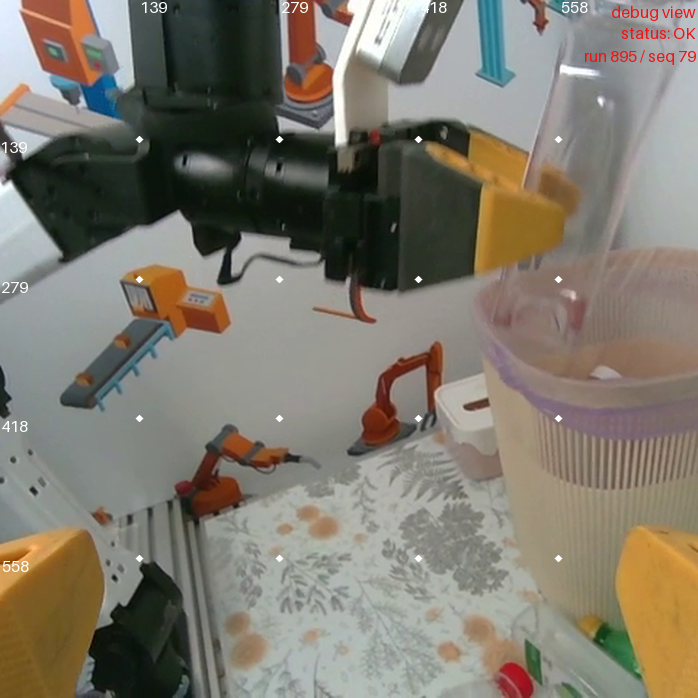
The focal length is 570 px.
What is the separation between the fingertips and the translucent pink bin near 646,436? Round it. approx 39 centimetres
